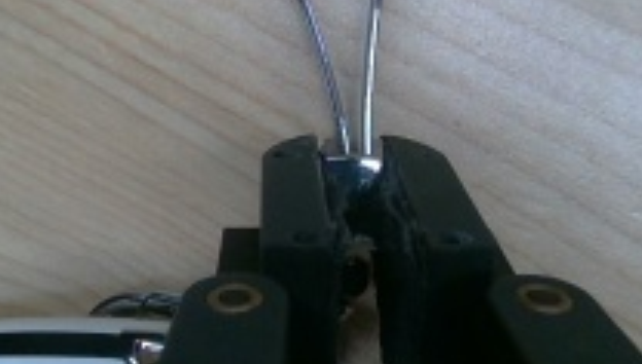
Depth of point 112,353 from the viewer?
8.8 cm from the camera.

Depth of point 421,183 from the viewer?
8.6 cm, roughly.

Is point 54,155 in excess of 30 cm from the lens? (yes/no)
no

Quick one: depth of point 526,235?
The depth is 11.2 cm.

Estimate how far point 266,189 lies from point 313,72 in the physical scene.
approx 3.7 cm

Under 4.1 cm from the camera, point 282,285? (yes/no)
no

